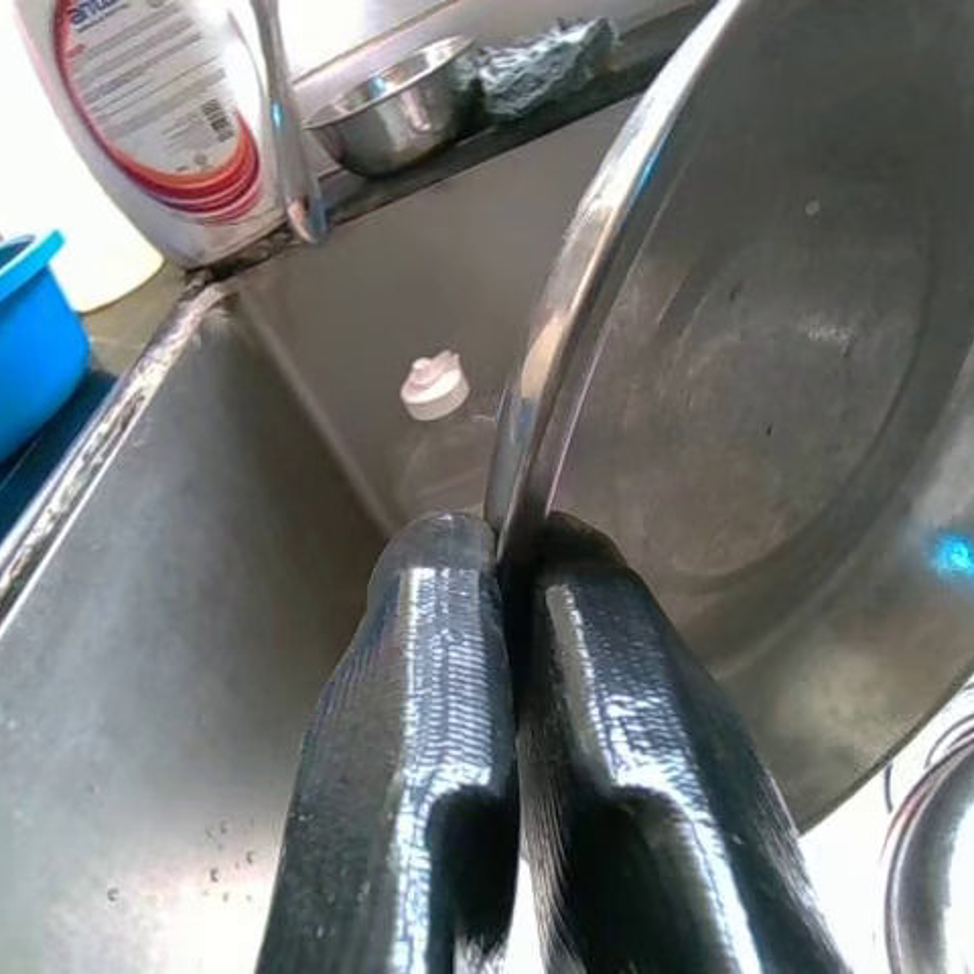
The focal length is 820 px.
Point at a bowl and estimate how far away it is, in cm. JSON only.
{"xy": [402, 112], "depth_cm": 35.9}
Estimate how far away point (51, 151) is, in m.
0.395
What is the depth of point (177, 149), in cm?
37.0
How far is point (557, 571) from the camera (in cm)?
7.8
